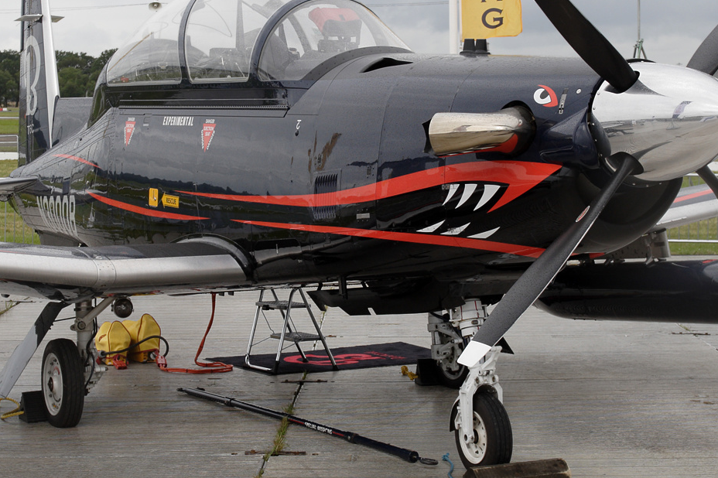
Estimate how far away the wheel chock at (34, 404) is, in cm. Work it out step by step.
Opposite edges: (32, 390), (32, 422)
Real size ~ 21.1 cm
Size in pixels = 422 - 390 = 32 px
Focal length ~ 860 px
Distance from the camera = focal length * real size / size in pixels = 860 * 21.1 / 32 = 567.1 cm
